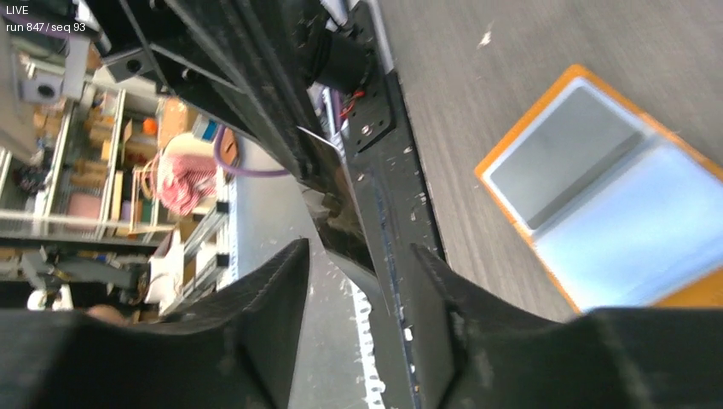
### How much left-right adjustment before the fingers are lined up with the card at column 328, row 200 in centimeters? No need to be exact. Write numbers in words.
Left: one centimetre

